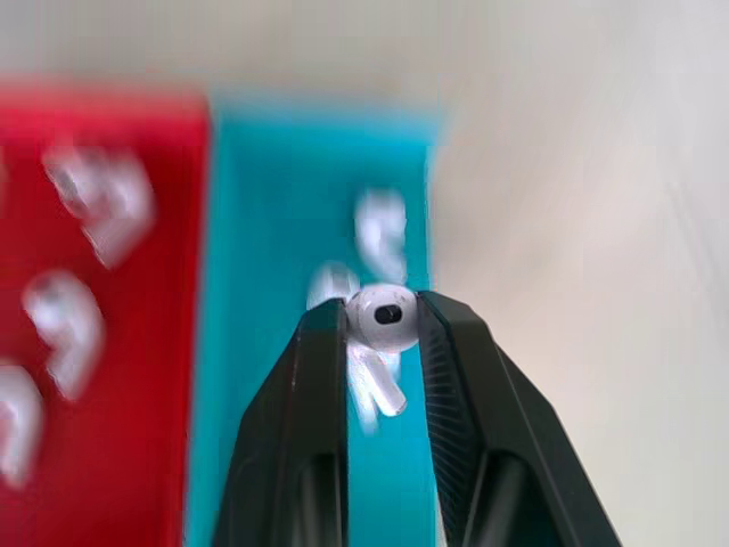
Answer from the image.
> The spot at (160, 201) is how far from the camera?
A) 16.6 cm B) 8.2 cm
A)
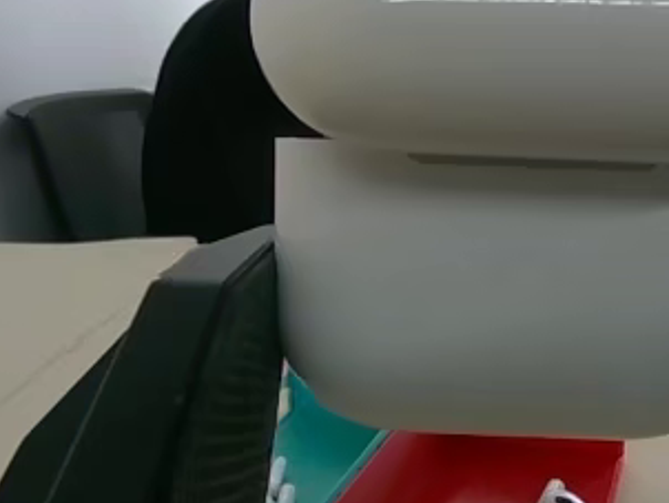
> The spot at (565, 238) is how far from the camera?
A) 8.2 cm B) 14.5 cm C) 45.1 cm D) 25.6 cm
A)
